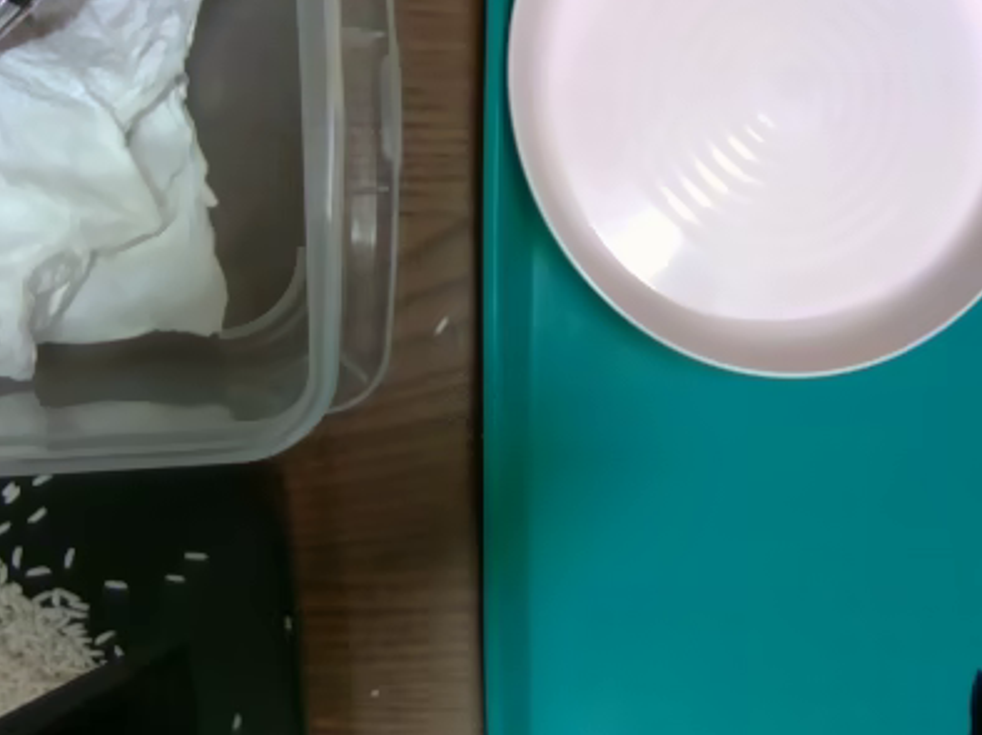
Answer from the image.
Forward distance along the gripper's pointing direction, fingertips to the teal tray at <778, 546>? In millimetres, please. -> 174 millimetres
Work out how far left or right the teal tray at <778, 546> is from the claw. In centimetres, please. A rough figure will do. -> Right 7 centimetres
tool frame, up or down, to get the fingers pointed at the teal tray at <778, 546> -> Down
